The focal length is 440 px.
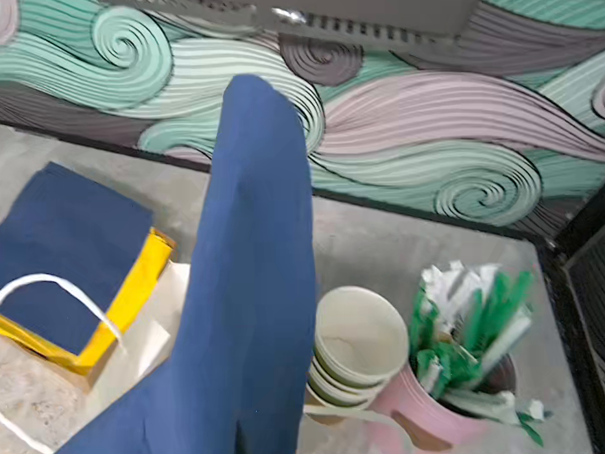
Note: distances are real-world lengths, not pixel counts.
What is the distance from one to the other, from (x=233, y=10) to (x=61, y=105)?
483 millimetres

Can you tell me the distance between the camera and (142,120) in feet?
2.492

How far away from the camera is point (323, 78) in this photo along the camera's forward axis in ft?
2.229

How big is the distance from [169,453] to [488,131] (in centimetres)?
73.0

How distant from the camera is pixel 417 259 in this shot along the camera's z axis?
74.4 cm

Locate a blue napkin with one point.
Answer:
(242,277)

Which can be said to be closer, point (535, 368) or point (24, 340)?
point (24, 340)

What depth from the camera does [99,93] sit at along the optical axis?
0.723 m

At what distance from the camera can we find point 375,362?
0.498 meters

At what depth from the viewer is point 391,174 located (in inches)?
31.42

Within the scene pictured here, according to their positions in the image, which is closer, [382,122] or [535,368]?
[535,368]

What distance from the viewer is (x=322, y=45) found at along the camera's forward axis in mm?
643

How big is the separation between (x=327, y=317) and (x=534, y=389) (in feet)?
1.076

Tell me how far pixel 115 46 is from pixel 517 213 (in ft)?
2.359

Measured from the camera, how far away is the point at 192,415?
7.8 centimetres

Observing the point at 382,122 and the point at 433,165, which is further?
the point at 433,165

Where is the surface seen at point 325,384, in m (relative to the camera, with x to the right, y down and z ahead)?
(0.017, 0.144, 0.459)

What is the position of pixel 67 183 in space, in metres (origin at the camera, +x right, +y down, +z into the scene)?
(-0.350, -0.060, 0.594)
